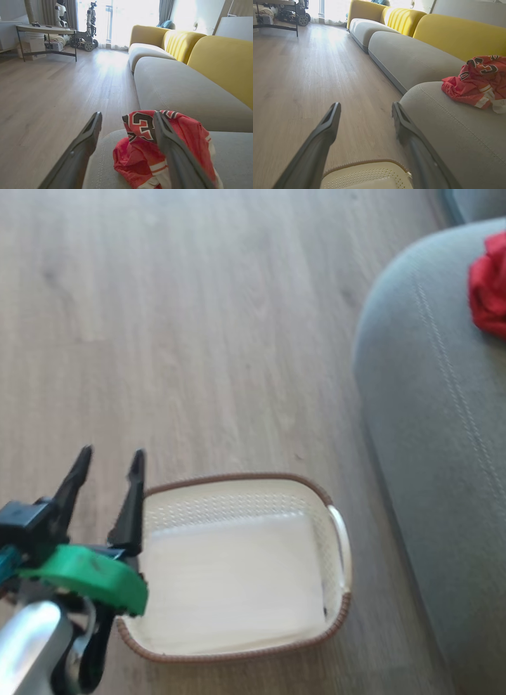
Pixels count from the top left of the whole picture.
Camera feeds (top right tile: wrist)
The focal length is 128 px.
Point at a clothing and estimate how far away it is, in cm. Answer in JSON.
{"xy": [484, 79], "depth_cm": 40.4}
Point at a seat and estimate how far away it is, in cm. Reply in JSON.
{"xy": [465, 137], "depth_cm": 36.2}
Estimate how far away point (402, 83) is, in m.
1.03
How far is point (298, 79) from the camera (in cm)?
102.5
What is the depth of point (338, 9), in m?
3.42
